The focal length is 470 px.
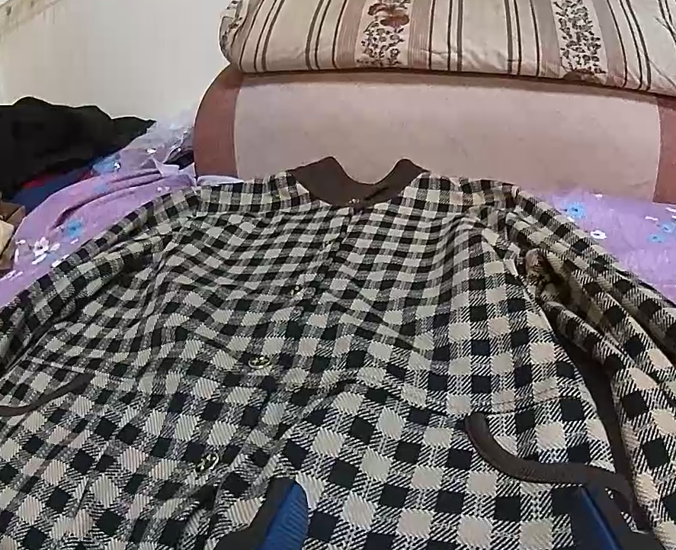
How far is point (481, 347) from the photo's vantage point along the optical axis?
0.926 ft

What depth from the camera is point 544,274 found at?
0.345 metres

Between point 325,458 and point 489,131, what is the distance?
54.4 cm

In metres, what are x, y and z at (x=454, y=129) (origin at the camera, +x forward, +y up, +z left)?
(0.629, 0.209, -0.154)

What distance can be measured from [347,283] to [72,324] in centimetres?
25.5

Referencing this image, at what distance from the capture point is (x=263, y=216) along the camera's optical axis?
0.548 m

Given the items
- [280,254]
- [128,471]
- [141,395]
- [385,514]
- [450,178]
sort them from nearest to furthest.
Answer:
[385,514] < [128,471] < [141,395] < [280,254] < [450,178]

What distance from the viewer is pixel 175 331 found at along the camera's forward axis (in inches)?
12.55

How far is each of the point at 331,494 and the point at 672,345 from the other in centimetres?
22.4

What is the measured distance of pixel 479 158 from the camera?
24.85 inches

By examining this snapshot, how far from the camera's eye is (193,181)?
73.9 cm

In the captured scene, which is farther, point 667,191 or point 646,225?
point 667,191

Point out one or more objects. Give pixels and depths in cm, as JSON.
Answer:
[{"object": "coat", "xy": [325, 326], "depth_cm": 32.9}, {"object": "pink padded headrest", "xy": [446, 128], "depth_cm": 63.0}, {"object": "striped pillow", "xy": [462, 17], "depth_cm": 59.1}]

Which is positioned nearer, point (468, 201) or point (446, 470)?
point (446, 470)

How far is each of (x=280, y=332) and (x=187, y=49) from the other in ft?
2.889

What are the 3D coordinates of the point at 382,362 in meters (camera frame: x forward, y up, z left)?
(0.281, -0.053, -0.027)

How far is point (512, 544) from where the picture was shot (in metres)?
0.160

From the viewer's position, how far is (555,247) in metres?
0.353
